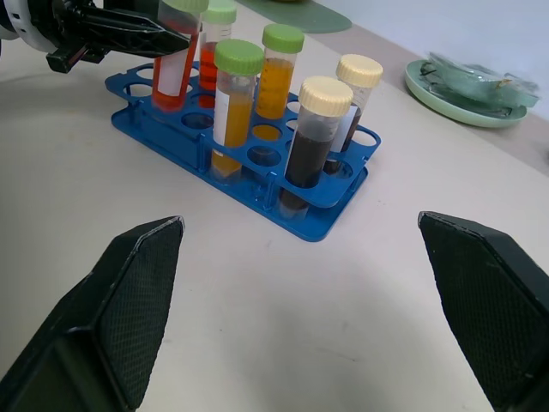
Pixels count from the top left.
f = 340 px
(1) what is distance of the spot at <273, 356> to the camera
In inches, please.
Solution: 8.1 in
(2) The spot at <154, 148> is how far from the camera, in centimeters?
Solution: 32.1 cm
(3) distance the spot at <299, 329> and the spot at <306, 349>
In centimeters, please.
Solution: 1.4 cm
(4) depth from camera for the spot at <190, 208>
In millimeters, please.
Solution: 282 mm
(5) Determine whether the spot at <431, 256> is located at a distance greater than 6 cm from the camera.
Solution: yes
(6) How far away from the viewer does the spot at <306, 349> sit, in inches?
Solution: 8.3 in
